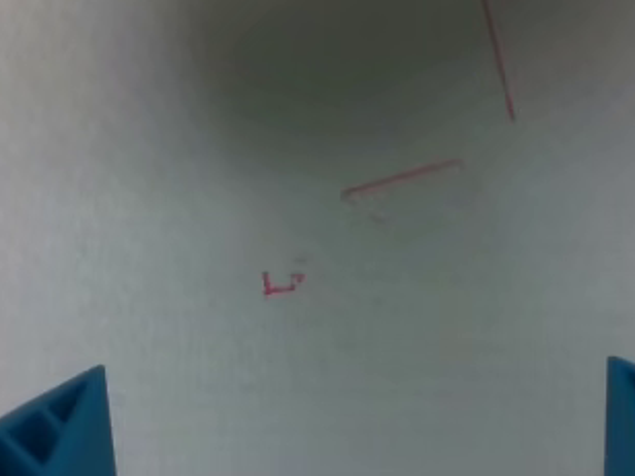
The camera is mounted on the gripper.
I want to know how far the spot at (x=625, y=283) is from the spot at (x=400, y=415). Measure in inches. Straight line: 2.9 inches.
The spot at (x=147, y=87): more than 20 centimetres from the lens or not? yes
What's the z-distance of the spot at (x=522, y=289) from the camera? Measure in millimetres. It's 349 millimetres away.
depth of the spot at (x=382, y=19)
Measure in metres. 0.320 metres, roughly.
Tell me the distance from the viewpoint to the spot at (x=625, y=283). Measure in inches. I'd estimate 13.7 inches.
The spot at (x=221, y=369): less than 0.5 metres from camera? yes
